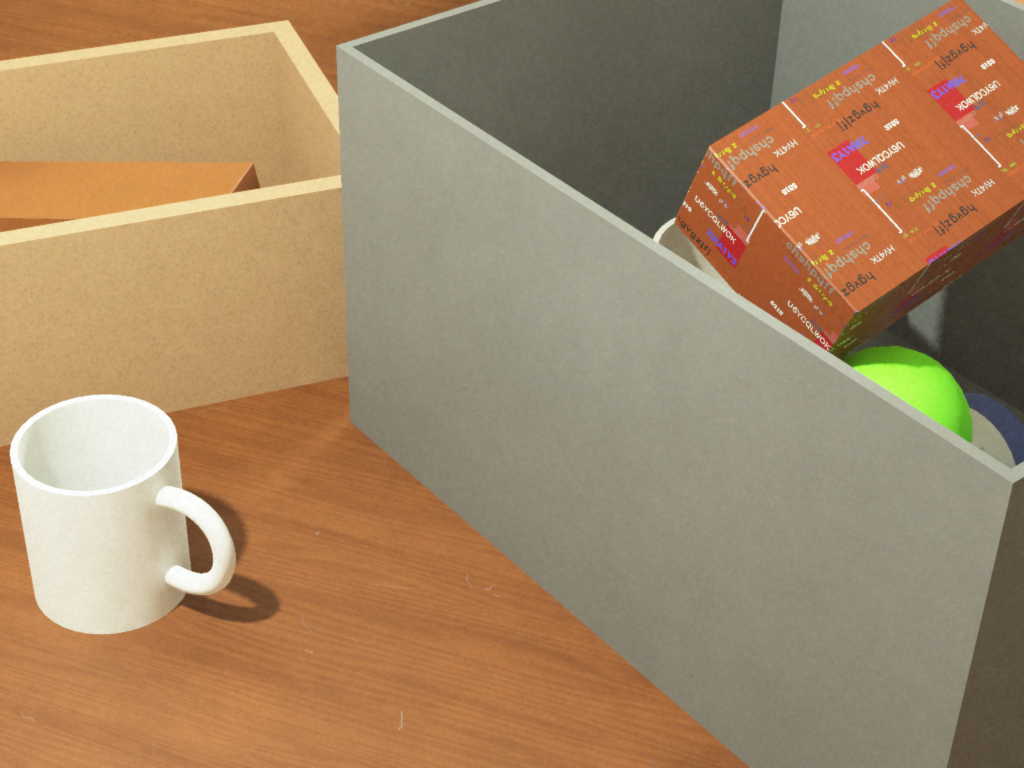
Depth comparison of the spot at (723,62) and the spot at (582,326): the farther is the spot at (723,62).
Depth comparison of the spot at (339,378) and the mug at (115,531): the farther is the spot at (339,378).
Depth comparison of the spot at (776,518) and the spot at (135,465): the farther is the spot at (135,465).
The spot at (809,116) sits 816 millimeters from the camera.
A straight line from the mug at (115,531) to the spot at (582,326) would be 229 millimeters long.
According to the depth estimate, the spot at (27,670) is 840 millimeters from the camera.
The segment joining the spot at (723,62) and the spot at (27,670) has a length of 497 millimeters.
